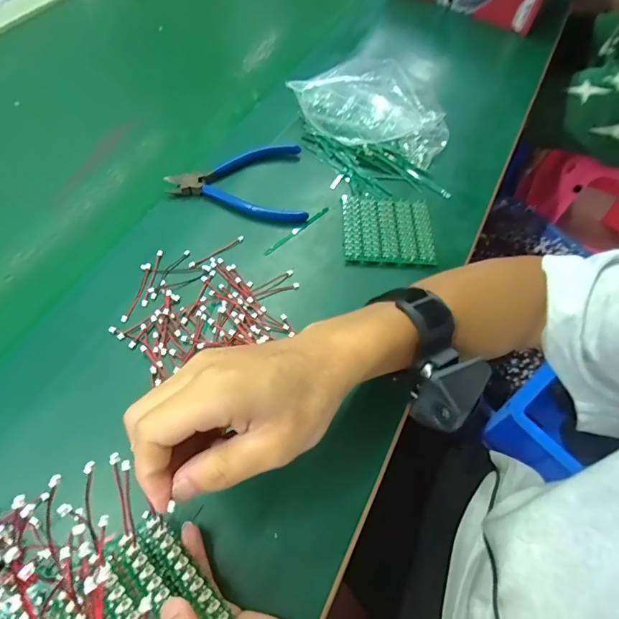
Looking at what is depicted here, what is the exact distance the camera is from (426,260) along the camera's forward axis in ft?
1.326

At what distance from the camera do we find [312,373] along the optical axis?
0.729ft

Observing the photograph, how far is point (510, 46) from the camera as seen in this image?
0.743 m

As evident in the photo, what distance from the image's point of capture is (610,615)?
28.7 centimetres

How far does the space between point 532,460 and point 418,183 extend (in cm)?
44.0

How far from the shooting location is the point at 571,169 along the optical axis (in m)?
1.097

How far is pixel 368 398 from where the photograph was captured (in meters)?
0.307

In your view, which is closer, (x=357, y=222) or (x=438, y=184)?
(x=357, y=222)

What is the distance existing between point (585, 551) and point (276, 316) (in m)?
0.291

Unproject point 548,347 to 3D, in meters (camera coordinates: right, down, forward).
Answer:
(0.187, 0.030, 0.330)

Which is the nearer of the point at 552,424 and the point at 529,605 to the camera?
the point at 529,605

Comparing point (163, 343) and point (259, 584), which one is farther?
point (163, 343)

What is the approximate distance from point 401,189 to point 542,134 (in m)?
0.727

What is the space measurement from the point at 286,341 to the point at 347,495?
13.1 centimetres

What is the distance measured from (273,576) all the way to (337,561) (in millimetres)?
42

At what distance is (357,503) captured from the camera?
0.958 ft

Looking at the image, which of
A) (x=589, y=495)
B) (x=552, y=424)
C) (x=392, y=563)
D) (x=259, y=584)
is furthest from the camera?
(x=552, y=424)

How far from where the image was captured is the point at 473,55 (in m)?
0.777

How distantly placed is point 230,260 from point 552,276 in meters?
0.269

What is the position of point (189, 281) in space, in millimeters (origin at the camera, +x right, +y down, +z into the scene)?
(-108, -25, 378)

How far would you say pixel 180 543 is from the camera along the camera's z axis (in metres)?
0.258

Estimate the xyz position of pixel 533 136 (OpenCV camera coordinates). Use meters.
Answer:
(0.521, -0.404, 0.980)

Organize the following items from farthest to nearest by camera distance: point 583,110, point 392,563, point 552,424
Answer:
1. point 583,110
2. point 552,424
3. point 392,563
